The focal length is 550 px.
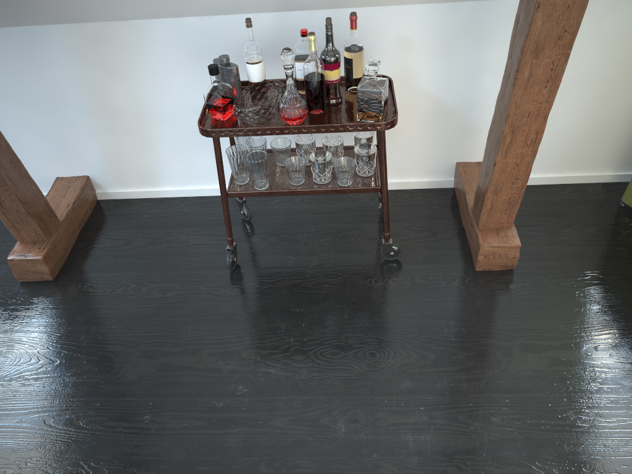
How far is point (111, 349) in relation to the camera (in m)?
2.23

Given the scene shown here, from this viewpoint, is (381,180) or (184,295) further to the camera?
(184,295)

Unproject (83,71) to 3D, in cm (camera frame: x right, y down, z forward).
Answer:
(-107, -76, 251)

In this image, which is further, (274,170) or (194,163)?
(194,163)

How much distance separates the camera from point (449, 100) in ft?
8.37

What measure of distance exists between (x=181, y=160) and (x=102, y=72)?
1.81ft

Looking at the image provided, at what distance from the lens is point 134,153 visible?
2.80 meters

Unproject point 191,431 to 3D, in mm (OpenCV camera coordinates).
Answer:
(-443, 688, 1940)

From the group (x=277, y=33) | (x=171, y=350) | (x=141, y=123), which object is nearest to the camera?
(x=171, y=350)

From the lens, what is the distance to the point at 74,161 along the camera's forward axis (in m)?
2.85

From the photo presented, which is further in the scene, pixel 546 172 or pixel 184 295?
pixel 546 172

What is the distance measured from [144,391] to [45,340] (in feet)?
1.80

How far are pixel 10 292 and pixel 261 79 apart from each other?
152 centimetres

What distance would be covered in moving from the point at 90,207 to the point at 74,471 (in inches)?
57.7

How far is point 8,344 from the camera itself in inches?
90.0

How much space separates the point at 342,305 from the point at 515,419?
0.80 m

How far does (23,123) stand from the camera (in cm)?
270

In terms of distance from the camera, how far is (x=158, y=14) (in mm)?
2303

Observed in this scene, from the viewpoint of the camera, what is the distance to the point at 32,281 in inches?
101

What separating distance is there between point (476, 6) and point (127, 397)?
82.1 inches

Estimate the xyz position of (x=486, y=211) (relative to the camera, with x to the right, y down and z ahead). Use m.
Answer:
(0.72, -0.11, 2.31)

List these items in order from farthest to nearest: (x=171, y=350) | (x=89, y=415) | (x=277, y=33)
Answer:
(x=277, y=33)
(x=171, y=350)
(x=89, y=415)

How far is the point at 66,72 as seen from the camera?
2514mm
